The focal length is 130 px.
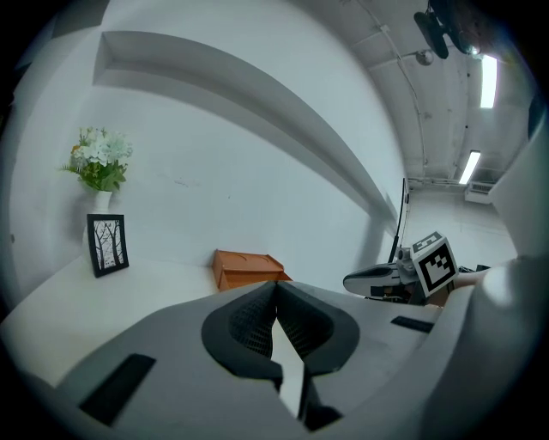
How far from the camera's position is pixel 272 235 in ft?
2.149

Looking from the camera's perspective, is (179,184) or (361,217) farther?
(361,217)

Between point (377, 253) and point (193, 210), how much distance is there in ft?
8.569

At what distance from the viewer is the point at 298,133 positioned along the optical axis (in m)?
0.659

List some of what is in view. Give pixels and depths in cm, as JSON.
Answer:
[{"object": "container", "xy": [247, 268], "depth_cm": 44.5}]

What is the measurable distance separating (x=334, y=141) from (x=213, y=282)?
91.8 cm

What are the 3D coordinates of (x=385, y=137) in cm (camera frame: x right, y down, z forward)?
(146.4, -109.0, 126.3)

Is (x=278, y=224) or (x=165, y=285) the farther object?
(x=278, y=224)

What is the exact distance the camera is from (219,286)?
38.5 centimetres

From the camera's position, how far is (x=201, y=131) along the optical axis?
0.411 meters

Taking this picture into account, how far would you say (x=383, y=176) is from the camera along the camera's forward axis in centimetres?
112.0

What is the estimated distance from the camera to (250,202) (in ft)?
1.861

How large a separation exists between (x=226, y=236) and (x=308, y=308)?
51.4 cm

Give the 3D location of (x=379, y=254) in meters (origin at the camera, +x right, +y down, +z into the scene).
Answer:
(1.891, 0.657, 1.969)

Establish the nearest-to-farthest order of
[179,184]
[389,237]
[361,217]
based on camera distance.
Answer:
1. [179,184]
2. [361,217]
3. [389,237]

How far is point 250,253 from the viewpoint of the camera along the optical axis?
23.52 inches

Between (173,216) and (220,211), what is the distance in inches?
7.17

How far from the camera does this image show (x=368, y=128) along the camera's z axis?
34.33 inches
